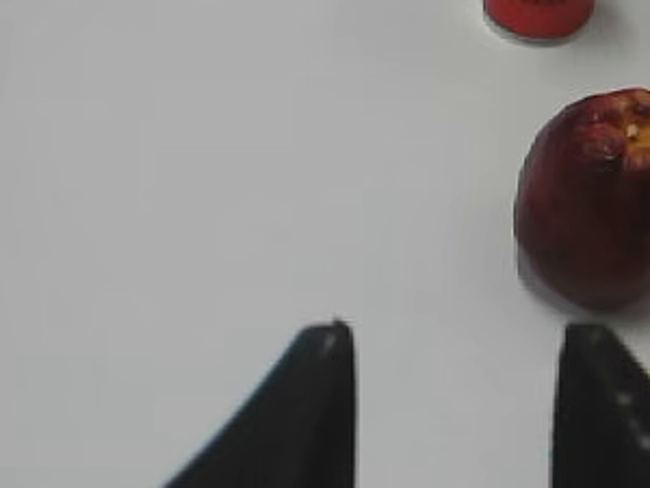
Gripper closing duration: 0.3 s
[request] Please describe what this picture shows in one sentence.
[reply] The picture shows a pale, plain surface with a dark red, fruit-like object at the right, part of a red object at the top, and two black gripper fingers at the bottom.
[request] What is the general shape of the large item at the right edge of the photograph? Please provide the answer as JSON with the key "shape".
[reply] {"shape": "rounded"}
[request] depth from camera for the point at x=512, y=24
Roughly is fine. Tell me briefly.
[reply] The camera sees the point at x=512, y=24 at a depth of 46 cm.
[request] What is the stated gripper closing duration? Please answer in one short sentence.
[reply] The stated gripper closing duration is 0.3 s.
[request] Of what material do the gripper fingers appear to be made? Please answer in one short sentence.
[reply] They appear to be made of black plastic or rubber.
